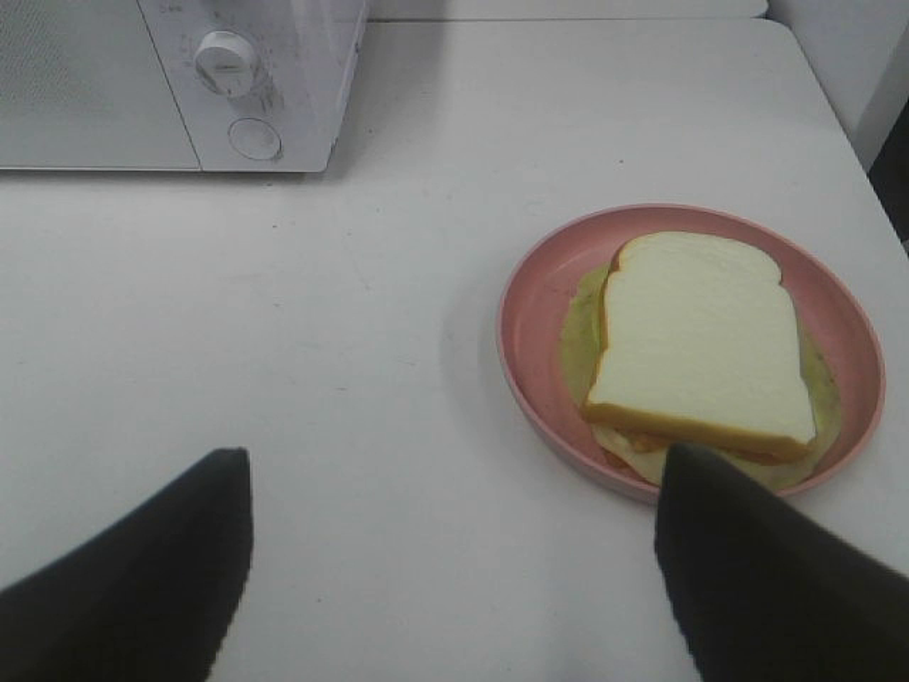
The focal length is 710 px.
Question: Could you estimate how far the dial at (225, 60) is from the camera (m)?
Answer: I'd estimate 0.435 m.

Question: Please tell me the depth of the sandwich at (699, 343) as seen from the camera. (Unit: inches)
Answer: The depth is 14.5 in.

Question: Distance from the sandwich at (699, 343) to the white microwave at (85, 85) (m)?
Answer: Straight line: 0.419 m.

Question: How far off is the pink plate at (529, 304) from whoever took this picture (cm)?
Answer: 44.2 cm, roughly.

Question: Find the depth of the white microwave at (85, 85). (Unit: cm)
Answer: I'd say 47.2 cm.

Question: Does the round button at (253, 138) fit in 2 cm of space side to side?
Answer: Nope.

